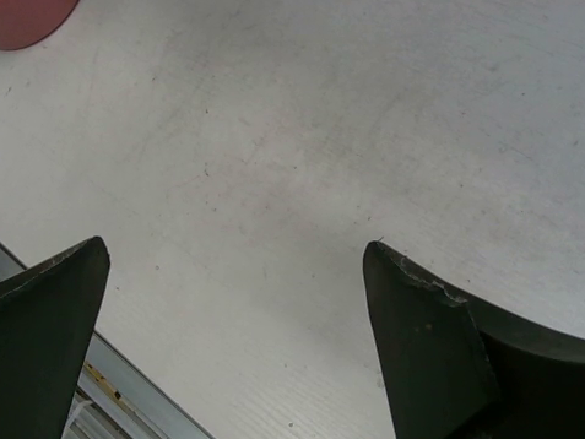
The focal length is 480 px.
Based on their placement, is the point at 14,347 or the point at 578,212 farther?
the point at 578,212

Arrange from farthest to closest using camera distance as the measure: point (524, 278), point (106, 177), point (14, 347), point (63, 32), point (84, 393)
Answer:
point (63, 32) → point (106, 177) → point (84, 393) → point (524, 278) → point (14, 347)

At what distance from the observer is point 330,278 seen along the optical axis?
0.354 m

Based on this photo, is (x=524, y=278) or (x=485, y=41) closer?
(x=524, y=278)

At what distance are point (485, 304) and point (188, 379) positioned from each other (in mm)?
297

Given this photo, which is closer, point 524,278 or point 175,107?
point 524,278

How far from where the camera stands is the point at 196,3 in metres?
0.444

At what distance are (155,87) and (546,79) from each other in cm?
32.0

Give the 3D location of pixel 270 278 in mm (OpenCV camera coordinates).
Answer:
(-17, 44, 362)

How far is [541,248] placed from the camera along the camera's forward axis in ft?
1.094

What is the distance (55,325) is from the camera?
4.29 inches

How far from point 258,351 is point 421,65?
0.254 metres

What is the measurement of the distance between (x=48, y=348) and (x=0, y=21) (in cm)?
45.6

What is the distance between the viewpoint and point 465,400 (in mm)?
83

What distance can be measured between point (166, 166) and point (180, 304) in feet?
0.390

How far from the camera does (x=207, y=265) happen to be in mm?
374

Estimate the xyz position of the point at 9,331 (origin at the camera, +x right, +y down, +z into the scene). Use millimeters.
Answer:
(-54, 21, 88)

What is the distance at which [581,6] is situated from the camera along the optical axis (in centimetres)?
37.2

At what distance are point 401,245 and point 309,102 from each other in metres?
0.138

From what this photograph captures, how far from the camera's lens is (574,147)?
0.347 m

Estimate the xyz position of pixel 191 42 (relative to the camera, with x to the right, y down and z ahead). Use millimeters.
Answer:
(-94, -165, 433)

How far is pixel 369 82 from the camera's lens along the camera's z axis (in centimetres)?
38.9

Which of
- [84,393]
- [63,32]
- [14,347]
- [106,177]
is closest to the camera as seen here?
[14,347]
